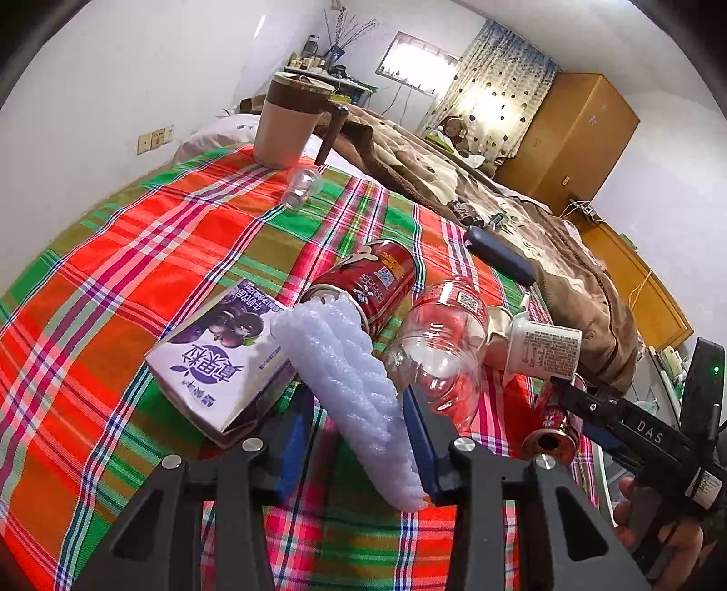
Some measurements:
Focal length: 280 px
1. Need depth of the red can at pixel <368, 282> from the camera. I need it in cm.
Maybe 15.9 centimeters.
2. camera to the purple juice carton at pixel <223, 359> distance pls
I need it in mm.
The depth is 108 millimeters.
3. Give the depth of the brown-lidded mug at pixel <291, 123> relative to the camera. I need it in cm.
It's 28.4 centimeters away.
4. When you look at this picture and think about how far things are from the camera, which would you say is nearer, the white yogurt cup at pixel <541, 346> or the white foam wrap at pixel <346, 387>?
The white foam wrap is in front.
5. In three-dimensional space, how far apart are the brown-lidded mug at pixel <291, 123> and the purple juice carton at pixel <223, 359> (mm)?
Just about 321 millimeters.
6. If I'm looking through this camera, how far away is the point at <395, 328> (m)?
I'd say 0.211 meters.
